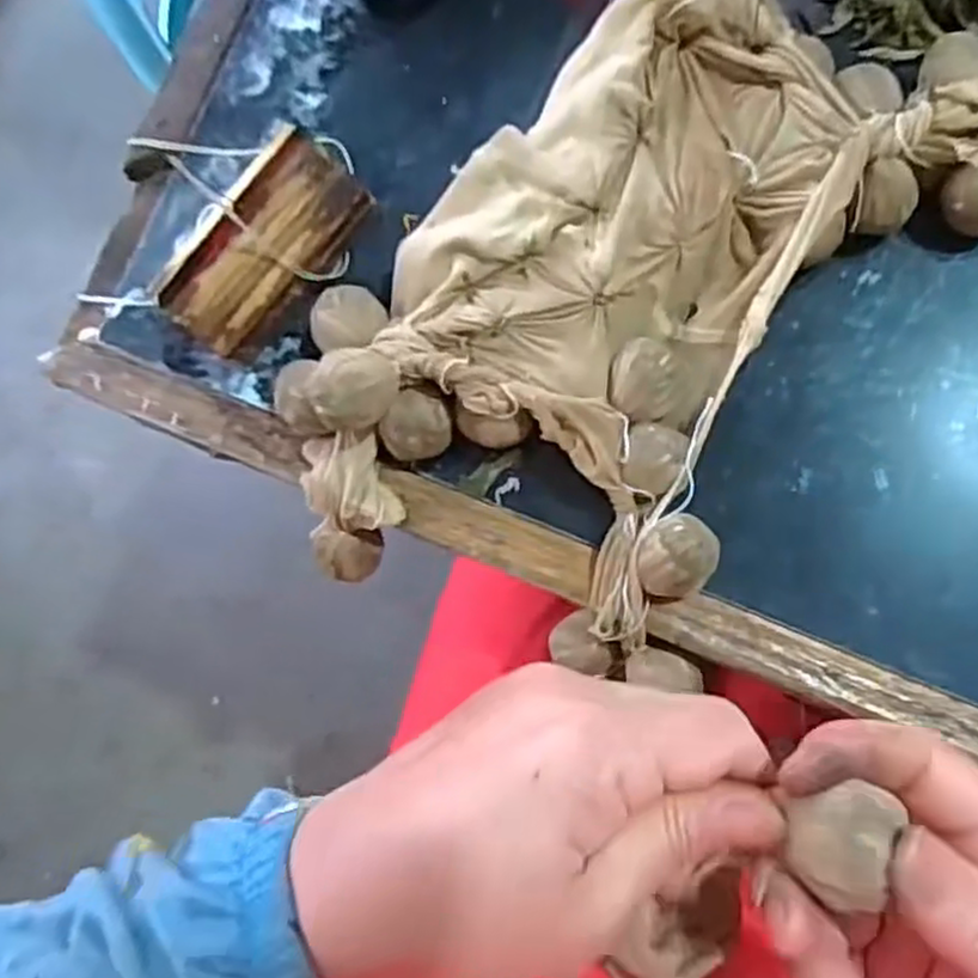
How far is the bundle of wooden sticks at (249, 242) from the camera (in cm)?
35.8
